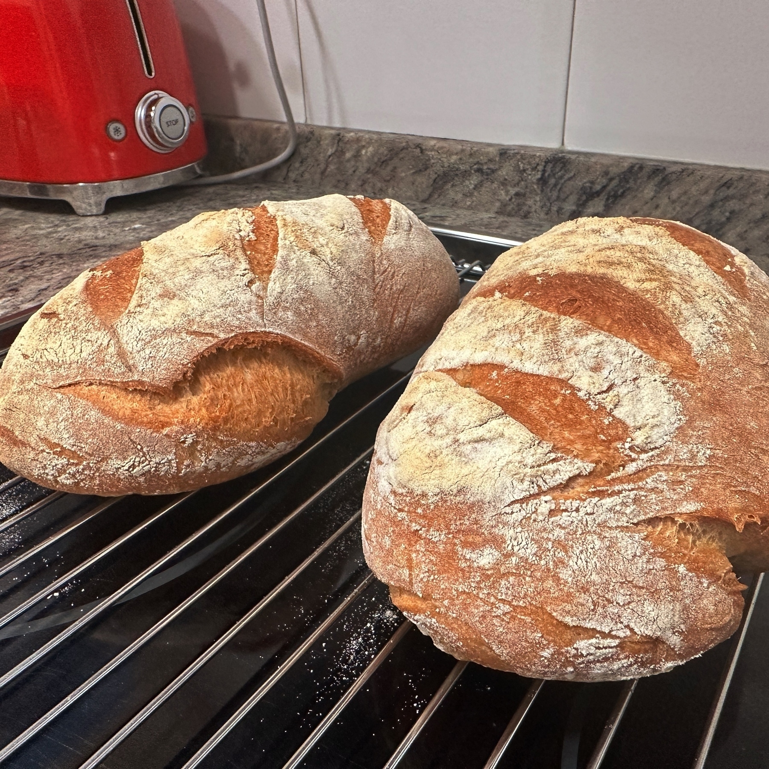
The estimated depth of the chrome toaster dial from the camera is 681 mm.
